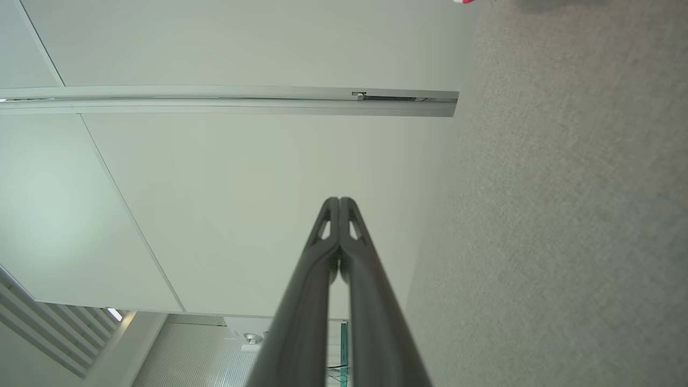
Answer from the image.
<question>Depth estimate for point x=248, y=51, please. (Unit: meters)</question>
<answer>approximately 0.602 m</answer>
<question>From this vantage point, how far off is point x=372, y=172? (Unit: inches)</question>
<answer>approximately 30.5 in</answer>
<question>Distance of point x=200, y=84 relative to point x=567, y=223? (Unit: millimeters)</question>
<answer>approximately 753 mm</answer>
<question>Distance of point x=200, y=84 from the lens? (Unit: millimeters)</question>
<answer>approximately 650 mm</answer>
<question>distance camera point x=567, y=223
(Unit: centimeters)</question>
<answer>approximately 16.2 cm</answer>
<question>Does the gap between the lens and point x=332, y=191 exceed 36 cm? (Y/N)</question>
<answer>Y</answer>
